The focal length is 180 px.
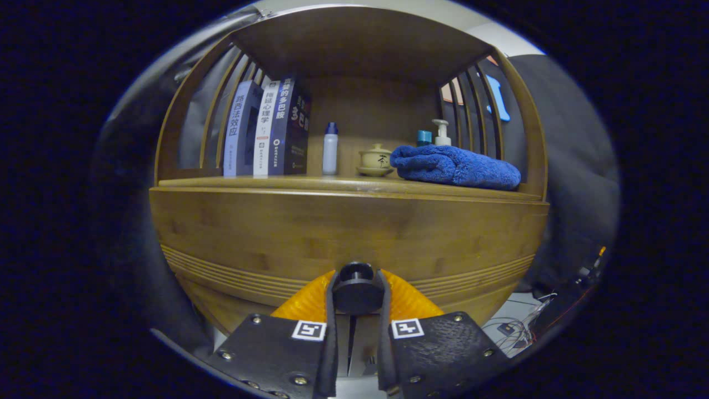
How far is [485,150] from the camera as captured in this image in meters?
0.291

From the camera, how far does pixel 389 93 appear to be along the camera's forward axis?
46.5 cm

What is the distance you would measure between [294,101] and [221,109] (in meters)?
0.162

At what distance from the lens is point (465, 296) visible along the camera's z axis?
0.147 m

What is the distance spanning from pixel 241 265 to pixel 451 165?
248mm

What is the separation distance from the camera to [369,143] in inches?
19.23

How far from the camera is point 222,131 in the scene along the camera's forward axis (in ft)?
0.881

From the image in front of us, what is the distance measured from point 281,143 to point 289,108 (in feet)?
0.287

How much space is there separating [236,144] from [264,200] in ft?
0.825

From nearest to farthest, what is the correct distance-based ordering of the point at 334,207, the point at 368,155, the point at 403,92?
the point at 334,207
the point at 368,155
the point at 403,92

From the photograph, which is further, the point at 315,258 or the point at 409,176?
the point at 409,176

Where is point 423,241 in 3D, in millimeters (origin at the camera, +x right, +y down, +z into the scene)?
(57, 39, 139)

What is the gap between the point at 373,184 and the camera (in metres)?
0.147

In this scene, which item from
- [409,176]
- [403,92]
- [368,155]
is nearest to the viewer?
[409,176]

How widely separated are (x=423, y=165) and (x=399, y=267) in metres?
0.152

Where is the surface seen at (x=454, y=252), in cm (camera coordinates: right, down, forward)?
(9.2, 5.5, 14.3)

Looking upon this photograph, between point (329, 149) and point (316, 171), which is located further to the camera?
point (316, 171)

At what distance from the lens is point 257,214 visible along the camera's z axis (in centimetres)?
13.4

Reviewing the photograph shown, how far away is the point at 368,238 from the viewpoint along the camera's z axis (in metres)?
0.138

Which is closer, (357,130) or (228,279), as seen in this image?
(228,279)

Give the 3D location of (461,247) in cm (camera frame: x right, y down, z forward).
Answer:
(9.9, 5.0, 14.3)

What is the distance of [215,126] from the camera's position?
0.796 ft

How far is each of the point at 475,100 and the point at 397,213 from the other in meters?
0.393
